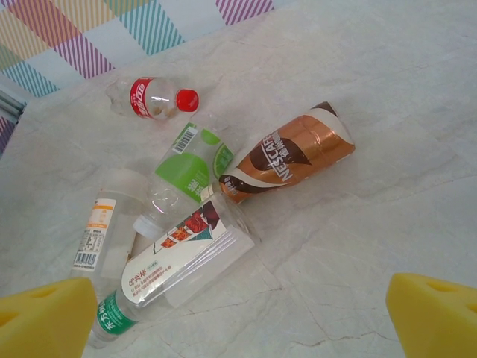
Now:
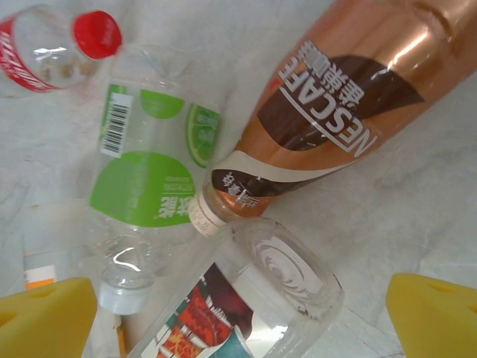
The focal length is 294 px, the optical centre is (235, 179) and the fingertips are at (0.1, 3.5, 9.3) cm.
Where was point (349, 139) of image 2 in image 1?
[280, 170]
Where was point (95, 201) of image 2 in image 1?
[159, 170]
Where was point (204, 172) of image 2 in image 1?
[215, 179]
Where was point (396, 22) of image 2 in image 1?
[305, 134]
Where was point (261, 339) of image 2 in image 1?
[218, 230]
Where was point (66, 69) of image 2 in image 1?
[157, 110]
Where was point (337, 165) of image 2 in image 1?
[275, 183]
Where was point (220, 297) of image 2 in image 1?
[207, 213]
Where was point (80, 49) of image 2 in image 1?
[176, 103]
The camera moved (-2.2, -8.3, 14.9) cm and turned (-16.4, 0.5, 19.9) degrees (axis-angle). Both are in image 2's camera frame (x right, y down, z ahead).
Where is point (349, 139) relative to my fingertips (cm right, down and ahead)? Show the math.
Match in image 1: (280, 170)
Lens distortion: small
Corrected for the turn = (280, 170) rotated by (16.4, -0.5, -19.9) degrees = (259, 69)
Shift in x = 259 - 349 = -90 px
Pixels from centre = 259 - 235 = 24 px
Depth = (focal length × move right - pixels from centre × move ahead) / shift = (294 × (-2.2) - 24 × 14.9) / (-90) = (-646.8 - 357.6) / (-90) = -1004.4 / (-90) = 11.2 cm
Right of the camera = (x - centre x) × depth / focal length = (349 - 235) × 11.2 / 294 = 4.3 cm
Down from the camera = (y - centre y) × depth / focal length = (139 - 179) × 11.2 / 294 = -1.5 cm
From the fingertips = (right, down, depth) - fingertips = (4.3, -1.5, 11.2) - (0.1, 3.5, 9.3) = (4.2, -5.0, 1.9) cm
Between the fingers? no
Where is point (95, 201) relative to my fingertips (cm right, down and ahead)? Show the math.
Match in image 1: (159, 170)
Lens distortion: small
Corrected for the turn = (159, 170) rotated by (16.4, -0.5, -19.9) degrees = (140, 113)
Shift in y = 113 - 201 = -88 px
Pixels from centre = 113 - 179 = -66 px
Depth = (focal length × move down - pixels from centre × move ahead) / shift = (294 × (-8.3) - (-66) × 14.9) / (-88) = (-2440.2 - (-983.4)) / (-88) = -1456.8 / (-88) = 16.6 cm
Right of the camera = (x - centre x) × depth / focal length = (95 - 235) × 16.6 / 294 = -7.9 cm
Down from the camera = (y - centre y) × depth / focal length = (201 - 179) × 16.6 / 294 = 1.2 cm
From the fingertips = (right, down, depth) - fingertips = (-7.9, 1.2, 16.6) - (0.1, 3.5, 9.3) = (-8.0, -2.3, 7.3) cm
Between the fingers? no
